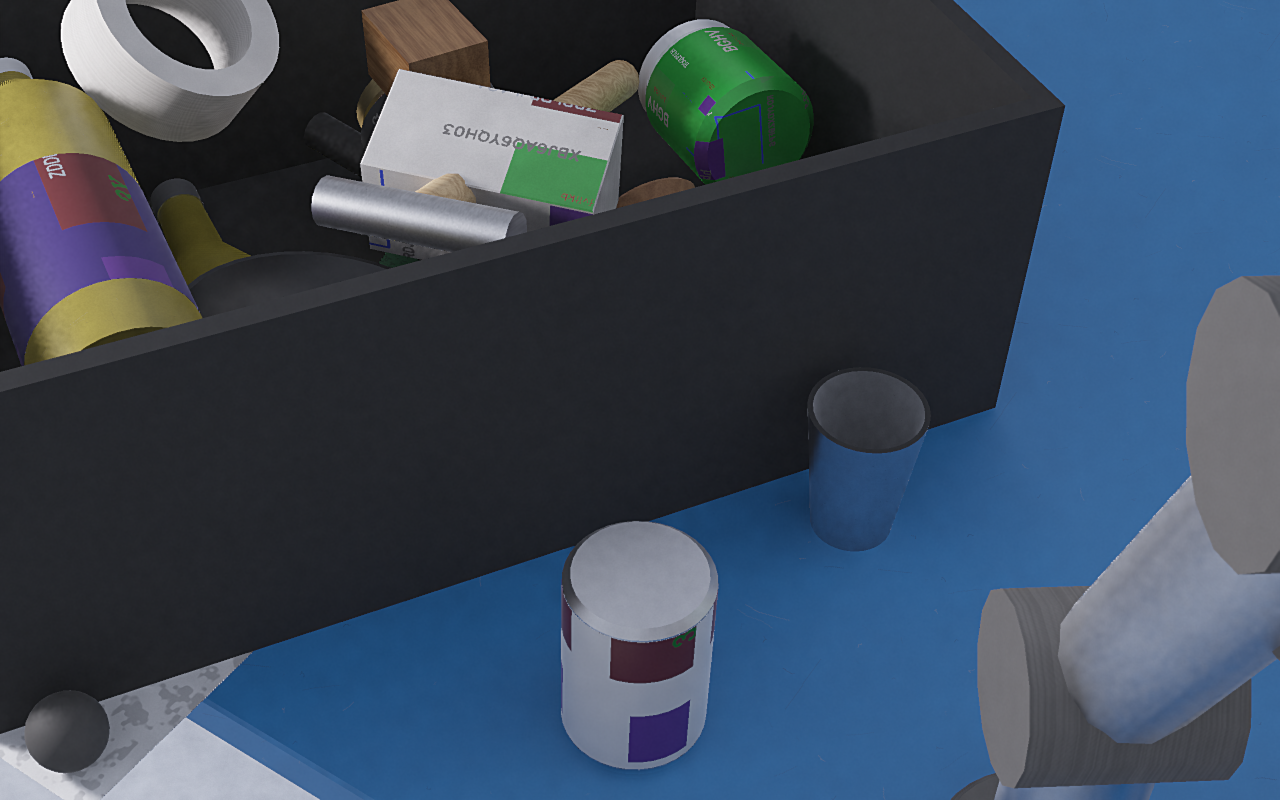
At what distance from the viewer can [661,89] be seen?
1.147 m

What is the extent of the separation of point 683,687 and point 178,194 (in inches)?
19.11

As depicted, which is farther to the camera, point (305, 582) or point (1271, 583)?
point (305, 582)

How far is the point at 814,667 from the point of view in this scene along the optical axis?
38.51 inches

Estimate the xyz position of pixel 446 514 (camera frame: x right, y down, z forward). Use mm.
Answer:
(-101, 60, 969)

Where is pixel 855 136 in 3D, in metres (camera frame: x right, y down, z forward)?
(0.135, -0.165, 1.164)

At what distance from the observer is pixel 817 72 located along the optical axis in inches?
46.72

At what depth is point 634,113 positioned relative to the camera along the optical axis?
4.345 ft

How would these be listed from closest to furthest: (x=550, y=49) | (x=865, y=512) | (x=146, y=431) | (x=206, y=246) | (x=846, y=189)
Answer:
(x=146, y=431), (x=846, y=189), (x=865, y=512), (x=206, y=246), (x=550, y=49)

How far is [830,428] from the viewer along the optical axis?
1.032 metres

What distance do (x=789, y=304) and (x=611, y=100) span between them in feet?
0.752

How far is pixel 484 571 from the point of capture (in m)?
1.013

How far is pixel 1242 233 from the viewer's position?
1254 mm

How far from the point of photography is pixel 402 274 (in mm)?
856

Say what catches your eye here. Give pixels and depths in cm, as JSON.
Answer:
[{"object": "ball", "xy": [67, 731], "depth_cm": 89.0}, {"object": "can", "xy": [636, 643], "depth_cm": 85.4}]

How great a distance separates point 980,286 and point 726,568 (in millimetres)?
212

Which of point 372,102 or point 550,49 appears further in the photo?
point 550,49

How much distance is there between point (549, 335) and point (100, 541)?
234 mm
